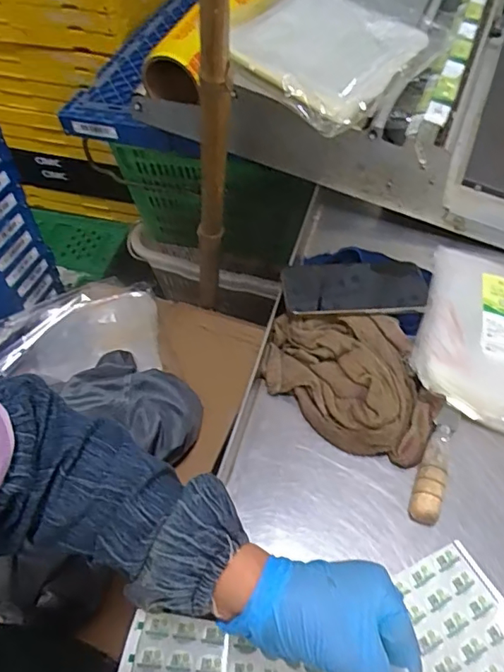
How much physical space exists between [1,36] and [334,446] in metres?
1.033

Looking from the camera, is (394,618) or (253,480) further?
(253,480)

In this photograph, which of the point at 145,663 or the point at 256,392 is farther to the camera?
the point at 256,392

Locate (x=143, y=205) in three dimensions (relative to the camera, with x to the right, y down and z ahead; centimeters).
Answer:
(-19.8, -23.8, 94.9)

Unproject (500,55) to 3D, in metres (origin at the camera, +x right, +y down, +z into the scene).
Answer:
(0.397, -0.448, 0.829)

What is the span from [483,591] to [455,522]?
0.058 meters

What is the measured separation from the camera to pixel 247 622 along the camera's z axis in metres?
0.308

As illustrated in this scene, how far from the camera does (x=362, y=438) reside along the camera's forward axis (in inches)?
19.83

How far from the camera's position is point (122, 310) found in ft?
2.893

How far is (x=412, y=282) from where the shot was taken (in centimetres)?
73.1

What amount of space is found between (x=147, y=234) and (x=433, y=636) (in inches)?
32.29

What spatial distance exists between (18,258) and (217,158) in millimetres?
374

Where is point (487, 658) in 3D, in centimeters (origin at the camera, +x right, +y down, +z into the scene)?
(18.6, 25.6, 41.1)

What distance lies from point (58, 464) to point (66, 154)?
102.4 centimetres

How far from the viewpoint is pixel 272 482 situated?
1.643ft

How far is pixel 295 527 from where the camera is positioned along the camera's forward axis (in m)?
0.474

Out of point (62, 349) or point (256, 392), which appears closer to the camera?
point (256, 392)

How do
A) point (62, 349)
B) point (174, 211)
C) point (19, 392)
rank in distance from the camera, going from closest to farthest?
point (19, 392), point (62, 349), point (174, 211)

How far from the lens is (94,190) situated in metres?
1.276

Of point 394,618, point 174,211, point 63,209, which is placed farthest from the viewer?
point 63,209

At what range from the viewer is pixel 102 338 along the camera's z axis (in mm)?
837

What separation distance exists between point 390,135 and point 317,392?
0.335m

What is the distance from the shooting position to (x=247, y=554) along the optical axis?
324 mm
